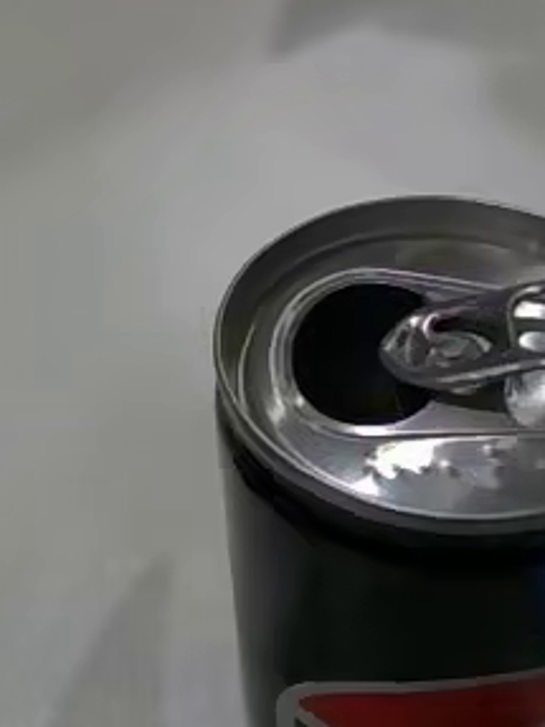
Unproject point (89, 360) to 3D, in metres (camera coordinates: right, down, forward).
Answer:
(-0.046, -0.001, 0.263)

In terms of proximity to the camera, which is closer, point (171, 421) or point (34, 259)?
point (171, 421)

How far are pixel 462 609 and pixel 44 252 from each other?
0.732ft

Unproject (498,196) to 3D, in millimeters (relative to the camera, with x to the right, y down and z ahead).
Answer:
(73, -54, 313)

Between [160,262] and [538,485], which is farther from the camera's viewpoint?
[160,262]

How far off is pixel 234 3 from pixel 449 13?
0.10 m

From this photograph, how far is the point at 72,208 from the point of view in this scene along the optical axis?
0.32 metres

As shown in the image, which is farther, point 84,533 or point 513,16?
point 513,16

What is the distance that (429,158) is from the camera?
0.33 metres

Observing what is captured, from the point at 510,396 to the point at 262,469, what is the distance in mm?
27

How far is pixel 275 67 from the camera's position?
384 mm

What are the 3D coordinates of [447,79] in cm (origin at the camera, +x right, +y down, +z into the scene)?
(6.8, -11.0, 37.3)

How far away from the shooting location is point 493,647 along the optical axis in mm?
104

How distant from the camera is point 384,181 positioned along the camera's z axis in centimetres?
32.1

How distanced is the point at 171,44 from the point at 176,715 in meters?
0.29

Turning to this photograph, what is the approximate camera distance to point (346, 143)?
0.34 m

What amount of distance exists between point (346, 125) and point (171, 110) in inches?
2.54

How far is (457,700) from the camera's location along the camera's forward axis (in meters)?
0.11

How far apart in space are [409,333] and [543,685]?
0.134 ft

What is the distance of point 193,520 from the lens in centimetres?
22.4

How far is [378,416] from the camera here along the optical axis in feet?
0.35

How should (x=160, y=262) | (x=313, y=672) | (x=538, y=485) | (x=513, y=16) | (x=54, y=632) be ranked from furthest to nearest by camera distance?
(x=513, y=16) → (x=160, y=262) → (x=54, y=632) → (x=313, y=672) → (x=538, y=485)

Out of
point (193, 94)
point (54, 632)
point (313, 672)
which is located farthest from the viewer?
point (193, 94)
